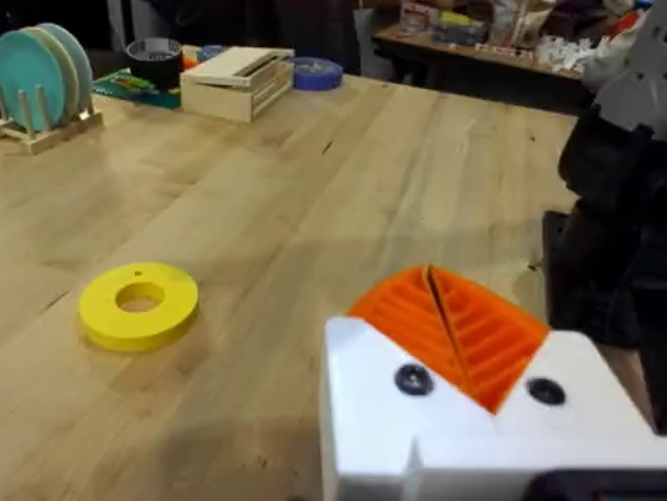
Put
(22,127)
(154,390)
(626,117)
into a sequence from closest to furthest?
(154,390)
(626,117)
(22,127)

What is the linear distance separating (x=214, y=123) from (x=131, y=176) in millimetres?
189

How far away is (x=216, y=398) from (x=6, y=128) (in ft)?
1.641

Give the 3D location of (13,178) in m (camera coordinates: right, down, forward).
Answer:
(-0.353, -0.079, 0.538)

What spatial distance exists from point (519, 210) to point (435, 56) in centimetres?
173.2

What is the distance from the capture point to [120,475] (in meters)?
0.286

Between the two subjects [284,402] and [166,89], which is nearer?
[284,402]

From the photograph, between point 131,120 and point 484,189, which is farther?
point 131,120

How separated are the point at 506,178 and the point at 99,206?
49.3 cm

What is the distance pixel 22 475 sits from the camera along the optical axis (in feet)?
0.911

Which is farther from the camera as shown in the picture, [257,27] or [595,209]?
[257,27]

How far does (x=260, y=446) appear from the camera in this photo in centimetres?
31.3

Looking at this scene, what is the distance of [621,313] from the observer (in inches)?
17.12

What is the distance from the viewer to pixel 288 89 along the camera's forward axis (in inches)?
34.18

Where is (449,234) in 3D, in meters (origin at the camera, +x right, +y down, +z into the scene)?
(0.122, -0.017, 0.543)

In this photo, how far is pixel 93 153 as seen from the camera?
1.991 ft

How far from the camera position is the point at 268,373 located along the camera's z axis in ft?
1.183

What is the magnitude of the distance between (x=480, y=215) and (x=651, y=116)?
22.5 cm

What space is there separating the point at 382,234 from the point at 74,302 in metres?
0.297

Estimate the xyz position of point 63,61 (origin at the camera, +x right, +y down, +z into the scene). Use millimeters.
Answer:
(-324, -225, 589)

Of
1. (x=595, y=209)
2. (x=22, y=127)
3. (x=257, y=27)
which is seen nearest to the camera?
(x=595, y=209)

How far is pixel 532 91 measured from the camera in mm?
2131

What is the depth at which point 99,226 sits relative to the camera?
0.484 m
